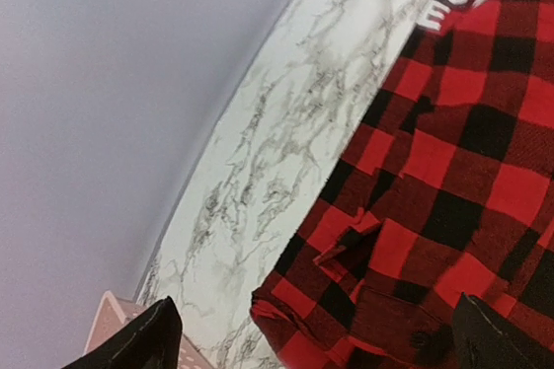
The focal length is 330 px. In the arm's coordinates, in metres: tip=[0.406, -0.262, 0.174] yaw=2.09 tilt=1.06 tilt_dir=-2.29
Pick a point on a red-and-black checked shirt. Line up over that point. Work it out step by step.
Red-and-black checked shirt: at (475, 184)
Where the gripper would land: (417, 319)
Gap right in the picture ≈ 0.050 m
Gap up in the picture ≈ 0.089 m
Picture right, in the arm's axes = (cos(yaw), sin(yaw)) = (cos(2.09), sin(2.09)) = (-0.496, 0.868)
Picture up, in the arm's axes = (-sin(yaw), cos(yaw)) = (-0.868, -0.496)
Move = gap right * picture right + gap up * picture up = 0.050 * (-0.496, 0.868) + 0.089 * (-0.868, -0.496) = (-0.102, -0.001) m
Target = tip + move = (0.406, -0.262) + (-0.102, -0.001) = (0.304, -0.263) m
Length of the move = sqrt((-0.102)^2 + (-0.001)^2) = 0.102 m
Lined up already (within 0.02 m)? 0.102 >= 0.02, so no
